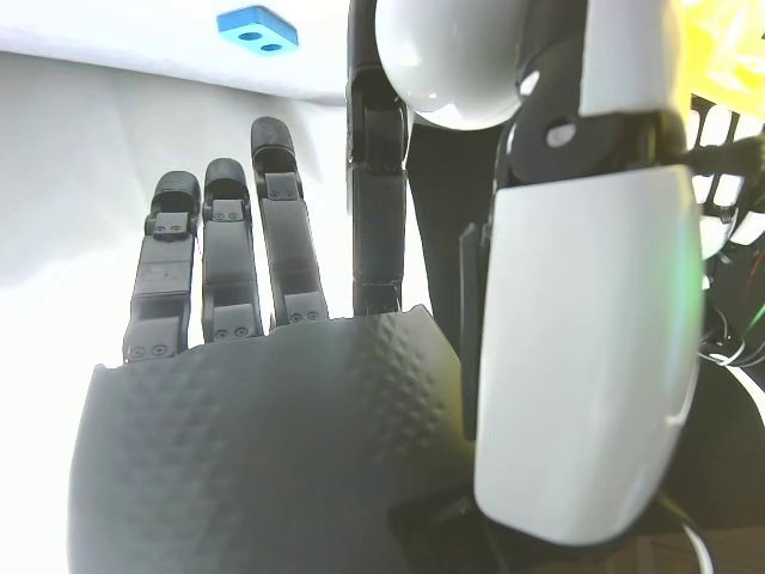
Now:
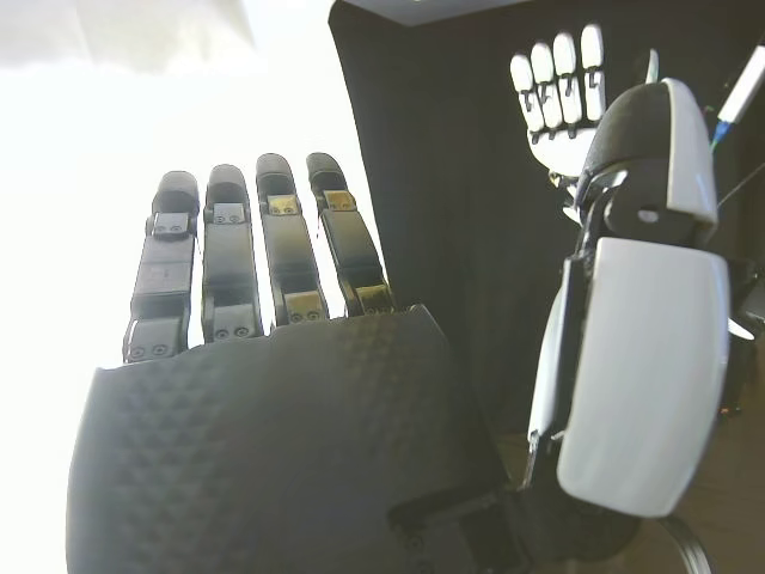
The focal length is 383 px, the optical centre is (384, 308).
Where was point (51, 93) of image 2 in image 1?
[75, 291]
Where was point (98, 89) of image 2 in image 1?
[131, 273]
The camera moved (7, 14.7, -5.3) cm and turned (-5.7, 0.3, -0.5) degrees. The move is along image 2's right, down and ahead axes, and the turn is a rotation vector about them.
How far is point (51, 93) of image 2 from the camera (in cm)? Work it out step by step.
Same point in image 1: (75, 291)
Lens distortion: too large to triangulate
Estimated depth ≈ 30.7 cm
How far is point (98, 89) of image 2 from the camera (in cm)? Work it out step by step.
Same point in image 1: (131, 273)
Lens distortion: too large to triangulate
Estimated depth ≈ 33.3 cm
